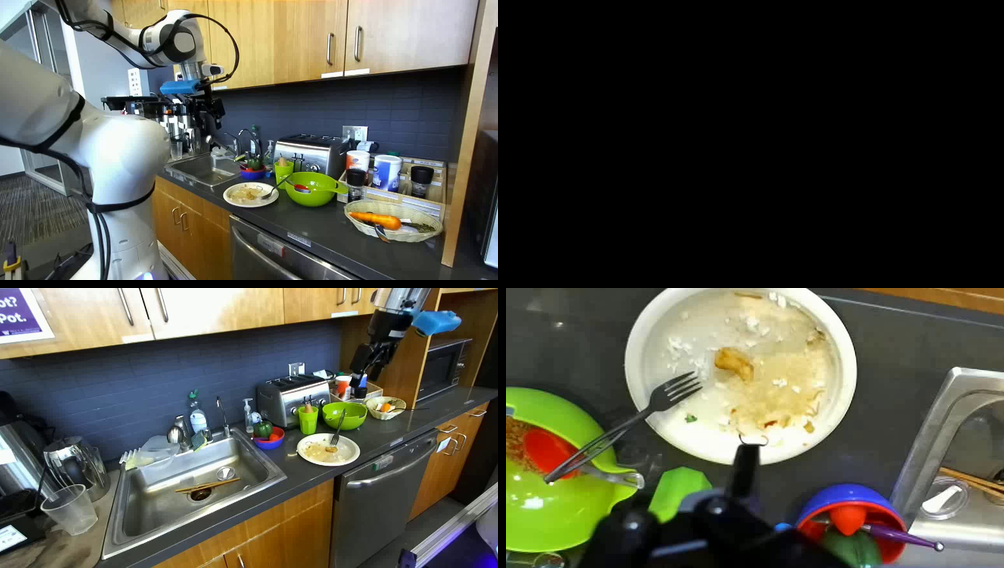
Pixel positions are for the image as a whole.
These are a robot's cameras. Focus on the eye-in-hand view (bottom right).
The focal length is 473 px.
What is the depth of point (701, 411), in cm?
50.5
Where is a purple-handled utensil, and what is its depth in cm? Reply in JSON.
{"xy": [901, 535], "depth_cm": 55.8}
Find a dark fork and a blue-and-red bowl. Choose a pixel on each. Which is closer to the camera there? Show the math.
Dark fork: at (630, 423), depth ≈ 44.3 cm
Blue-and-red bowl: at (843, 494), depth ≈ 55.5 cm
Depths: 44.3 < 55.5
Closer: dark fork
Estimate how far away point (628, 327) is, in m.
0.45
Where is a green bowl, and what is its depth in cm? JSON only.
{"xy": [512, 498], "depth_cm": 51.4}
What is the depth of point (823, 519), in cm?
59.0
